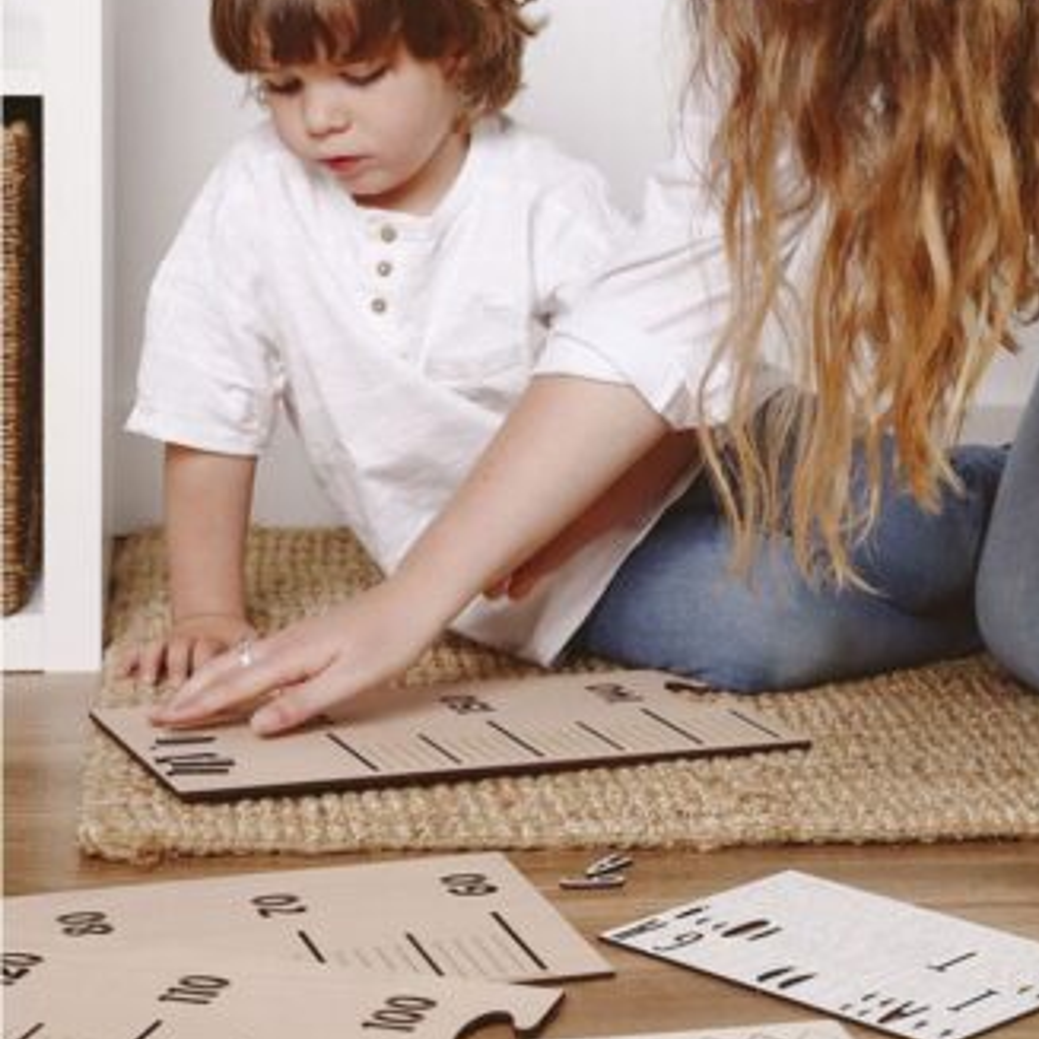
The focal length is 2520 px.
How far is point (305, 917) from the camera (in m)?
1.04
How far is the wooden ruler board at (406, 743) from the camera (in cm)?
129.6
